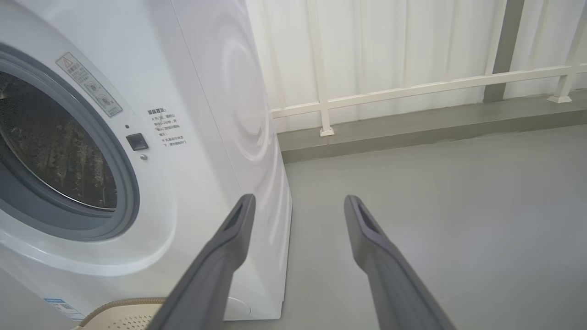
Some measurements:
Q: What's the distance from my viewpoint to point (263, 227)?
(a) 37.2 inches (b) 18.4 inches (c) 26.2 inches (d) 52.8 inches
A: b
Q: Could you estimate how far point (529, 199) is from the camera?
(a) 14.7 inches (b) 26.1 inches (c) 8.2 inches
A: b
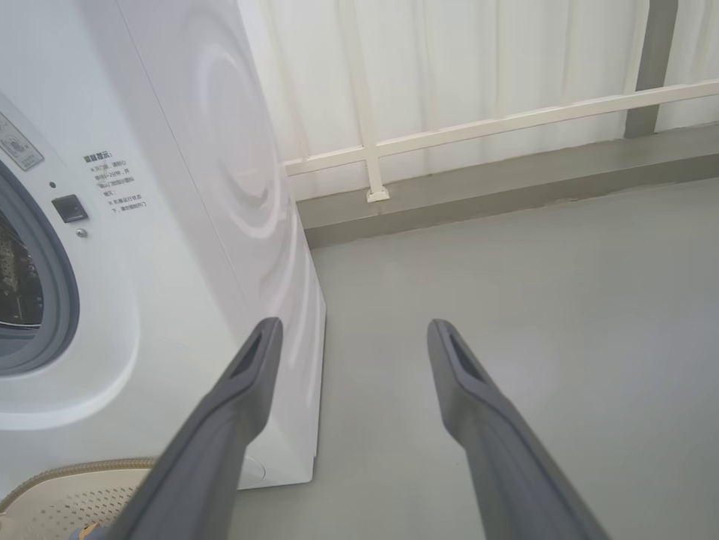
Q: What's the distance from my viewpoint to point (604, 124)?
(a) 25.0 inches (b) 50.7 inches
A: b
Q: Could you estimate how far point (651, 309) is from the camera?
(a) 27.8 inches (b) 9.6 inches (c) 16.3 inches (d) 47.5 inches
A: a
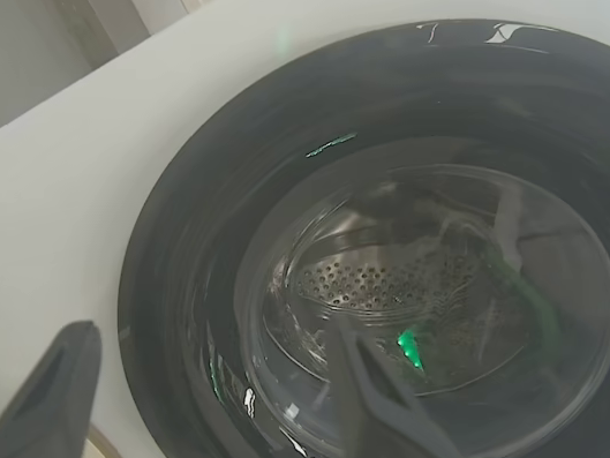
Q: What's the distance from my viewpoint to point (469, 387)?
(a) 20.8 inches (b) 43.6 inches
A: a
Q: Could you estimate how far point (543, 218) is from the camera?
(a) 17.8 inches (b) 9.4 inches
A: a
